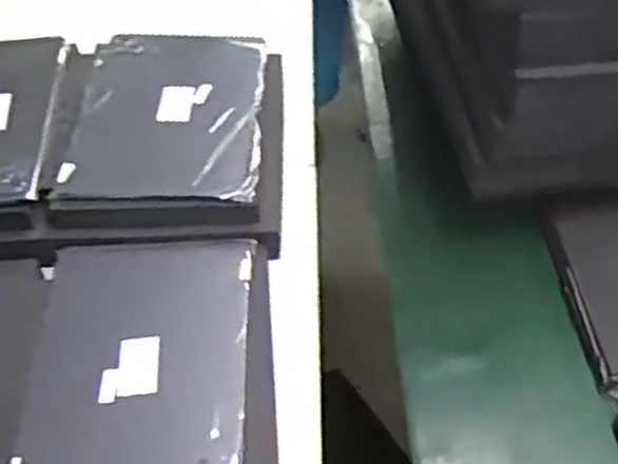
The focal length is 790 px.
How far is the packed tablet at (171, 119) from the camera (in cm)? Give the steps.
Edge pixels: (61, 158), (260, 157)
True size ≈ 19.9 cm
Apparent size = √((260 - 61)² + (158 - 157)²) = 199 px
Depth = focal length · true size / apparent size = 790 · 19.9 / 199 = 79.0 cm
